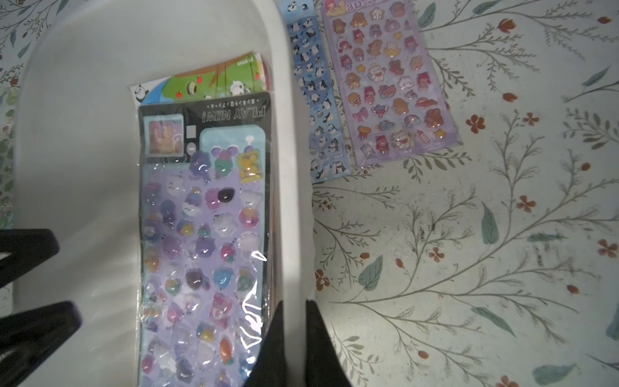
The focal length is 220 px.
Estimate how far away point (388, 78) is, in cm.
23.6
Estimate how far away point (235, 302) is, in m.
0.108
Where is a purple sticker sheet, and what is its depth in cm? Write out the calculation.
Position in the image: (400, 124)
Opposite edges: (339, 85), (430, 63)
Apparent size = √((430 - 339)² + (85 - 63)²) = 94 px
True size ≈ 9.8 cm
Distance = focal length · true size / apparent size = 220 · 9.8 / 94 = 22.9 cm
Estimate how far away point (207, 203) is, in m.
0.115
